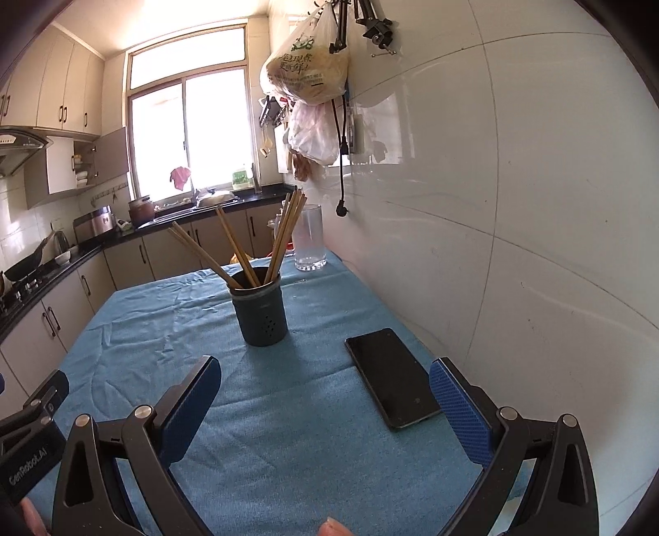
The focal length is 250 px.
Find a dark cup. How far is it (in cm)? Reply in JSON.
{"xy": [259, 308], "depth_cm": 34.4}
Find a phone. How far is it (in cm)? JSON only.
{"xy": [396, 382], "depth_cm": 28.0}
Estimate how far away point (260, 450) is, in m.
0.21
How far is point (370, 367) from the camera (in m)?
0.31
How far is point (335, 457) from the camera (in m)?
0.21
